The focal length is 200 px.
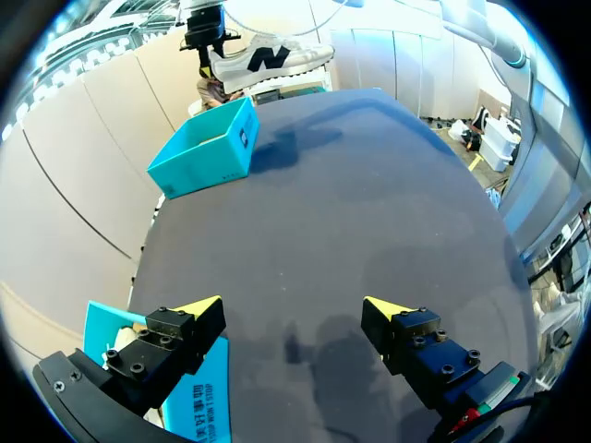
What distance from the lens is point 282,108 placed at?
80.7 centimetres

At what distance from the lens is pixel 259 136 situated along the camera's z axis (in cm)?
66.5

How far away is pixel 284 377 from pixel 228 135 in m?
0.508

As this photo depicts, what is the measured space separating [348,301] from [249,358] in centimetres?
18.3

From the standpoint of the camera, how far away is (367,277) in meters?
0.296

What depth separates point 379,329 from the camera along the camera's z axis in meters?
0.080

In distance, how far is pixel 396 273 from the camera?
28.7cm

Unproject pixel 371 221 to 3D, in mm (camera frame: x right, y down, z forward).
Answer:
(150, -10, 356)

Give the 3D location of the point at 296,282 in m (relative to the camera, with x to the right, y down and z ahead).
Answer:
(0.005, 0.095, 0.318)

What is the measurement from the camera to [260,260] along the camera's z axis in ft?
1.175

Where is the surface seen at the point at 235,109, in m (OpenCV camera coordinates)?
(-0.235, -0.474, 0.666)

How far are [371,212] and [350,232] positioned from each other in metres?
0.064

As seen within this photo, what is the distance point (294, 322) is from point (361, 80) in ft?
7.807

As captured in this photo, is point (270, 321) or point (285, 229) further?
point (285, 229)

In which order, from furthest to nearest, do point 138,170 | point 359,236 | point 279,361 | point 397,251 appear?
point 138,170 → point 359,236 → point 397,251 → point 279,361

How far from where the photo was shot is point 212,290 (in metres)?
0.340

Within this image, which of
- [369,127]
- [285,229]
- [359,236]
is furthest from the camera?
[369,127]

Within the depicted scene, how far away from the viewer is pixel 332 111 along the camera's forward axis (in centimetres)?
68.6

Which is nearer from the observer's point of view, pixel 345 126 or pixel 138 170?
pixel 345 126

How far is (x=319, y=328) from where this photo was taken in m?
0.266

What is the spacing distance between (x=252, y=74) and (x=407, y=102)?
2.333m

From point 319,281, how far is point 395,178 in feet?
0.985

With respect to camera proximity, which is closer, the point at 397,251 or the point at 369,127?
the point at 397,251
